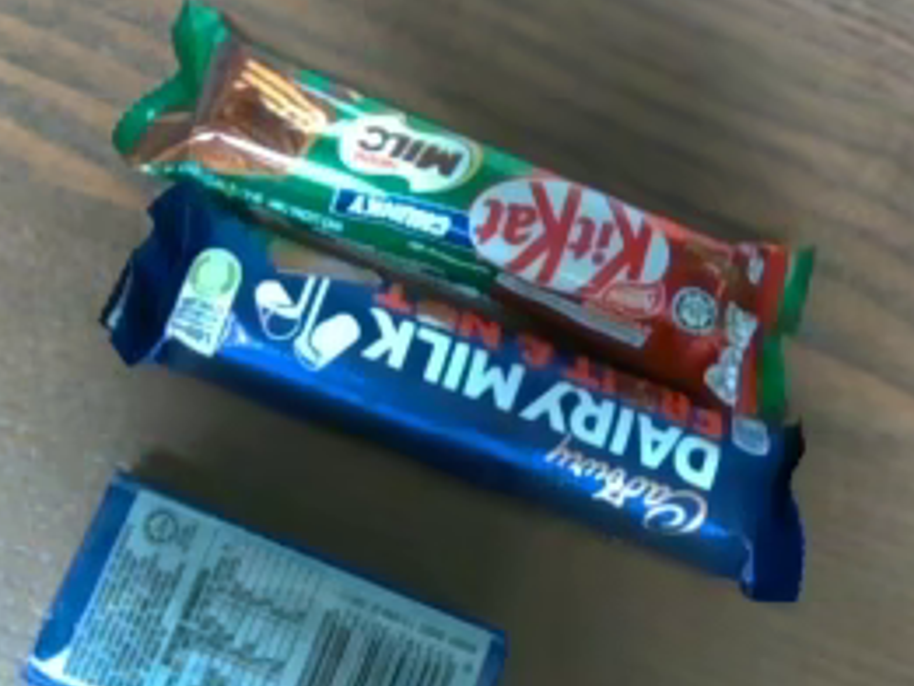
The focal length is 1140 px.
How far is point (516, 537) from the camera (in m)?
0.23
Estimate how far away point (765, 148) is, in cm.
25.7
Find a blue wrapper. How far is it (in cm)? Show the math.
Pixel: (407, 369)
Endpoints: (132, 262), (799, 528)
Apparent size = √((799 − 132)² + (528 − 262)²) = 718 px
Physical size ≈ 13.8 cm
Depth = focal length × physical size / apparent size = 1140 × 13.8 / 718 = 21.9 cm
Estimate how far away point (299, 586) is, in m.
0.20
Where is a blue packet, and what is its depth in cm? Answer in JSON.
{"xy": [218, 638], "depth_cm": 19.5}
